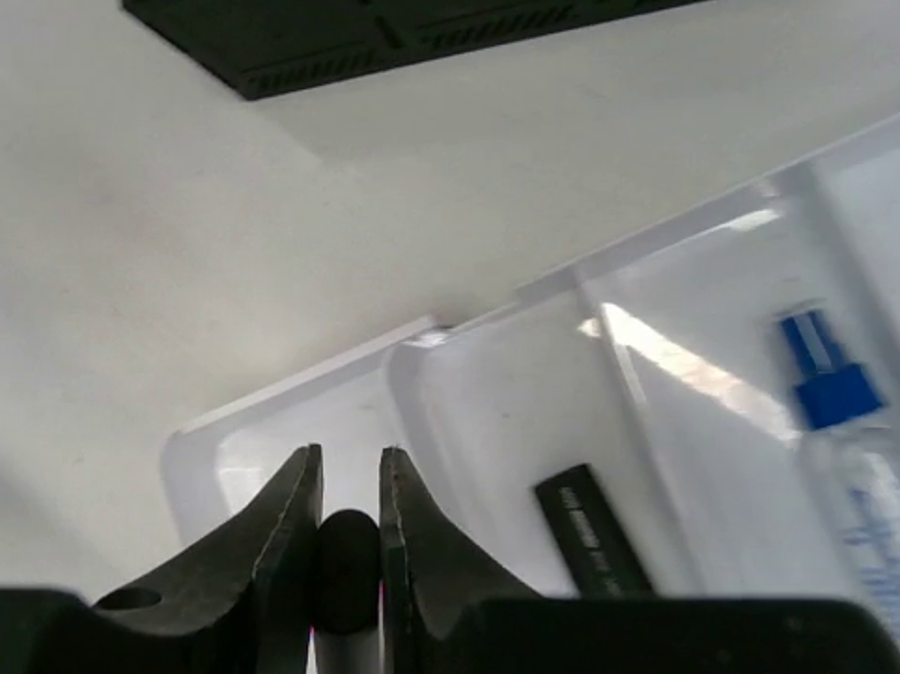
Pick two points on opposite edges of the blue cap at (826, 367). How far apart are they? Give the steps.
Real span ≈ 3.7 cm
Edges: (804, 311), (848, 420)
Span in the image = √((848 - 804)² + (420 - 311)²) = 118 px
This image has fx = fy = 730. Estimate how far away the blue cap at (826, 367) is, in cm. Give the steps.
Distance from the camera = focal length × real span / span in the image = 730 × 3.7 / 118 = 22.9 cm
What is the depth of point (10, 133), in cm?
40.3
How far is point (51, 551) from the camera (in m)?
0.378
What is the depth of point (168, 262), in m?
0.359
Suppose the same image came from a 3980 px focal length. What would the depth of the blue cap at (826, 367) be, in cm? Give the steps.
Distance from the camera = focal length × real span / span in the image = 3980 × 3.7 / 118 = 124.8 cm
